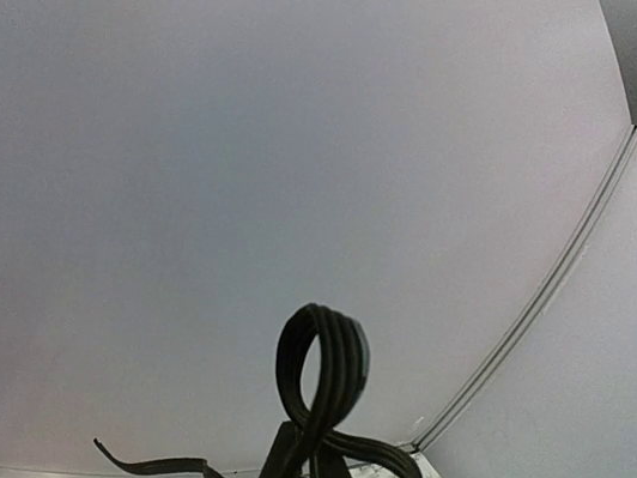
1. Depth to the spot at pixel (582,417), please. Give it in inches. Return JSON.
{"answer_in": 27.2}
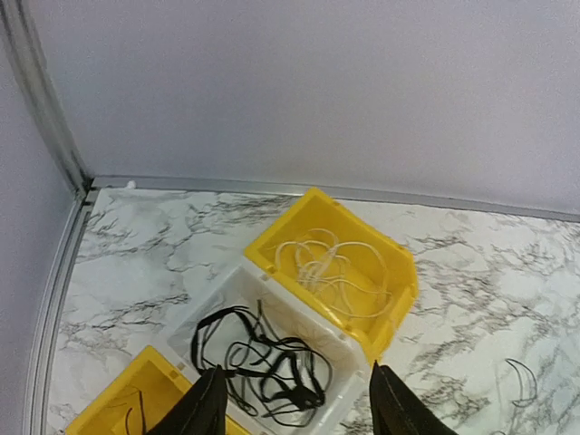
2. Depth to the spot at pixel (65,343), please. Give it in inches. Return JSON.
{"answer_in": 10.7}
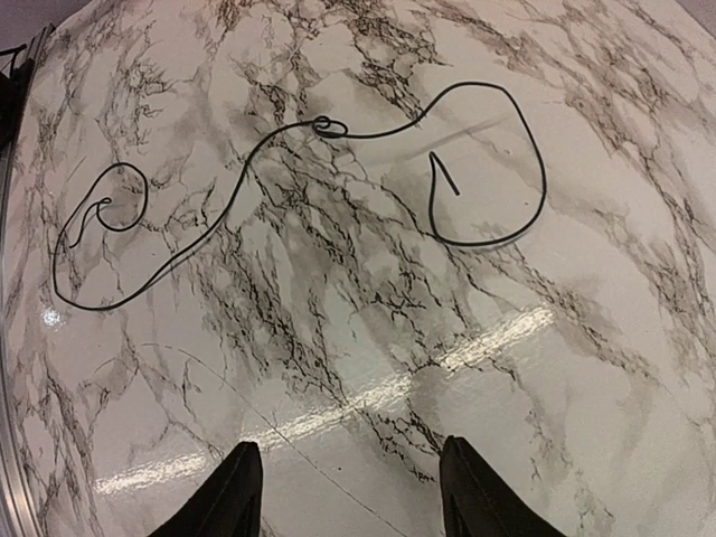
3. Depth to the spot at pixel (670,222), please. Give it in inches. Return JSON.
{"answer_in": 6.7}
